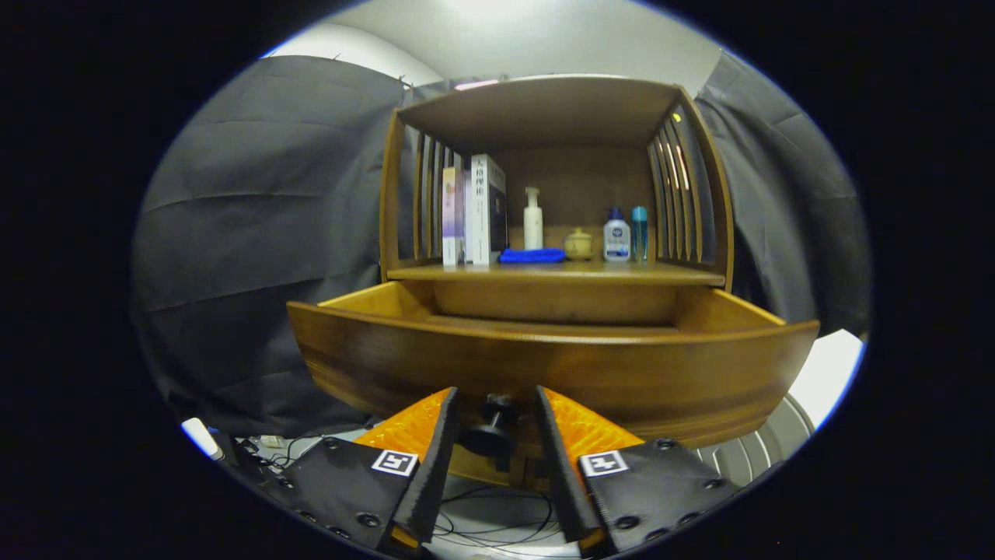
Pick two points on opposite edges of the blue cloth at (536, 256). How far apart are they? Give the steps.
Real size ≈ 13.7 cm
Endpoints: (500, 256), (565, 256)
Size in pixels = 565 - 500 = 65 px
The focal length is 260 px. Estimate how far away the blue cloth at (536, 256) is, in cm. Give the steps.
Depth = focal length · real size / size in pixels = 260 · 13.7 / 65 = 54.8 cm
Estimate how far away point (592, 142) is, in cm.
54.7
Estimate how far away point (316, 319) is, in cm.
20.8
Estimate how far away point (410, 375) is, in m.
0.182
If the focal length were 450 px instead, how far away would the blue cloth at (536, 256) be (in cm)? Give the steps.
Depth = focal length · real size / size in pixels = 450 · 13.7 / 65 = 94.8 cm
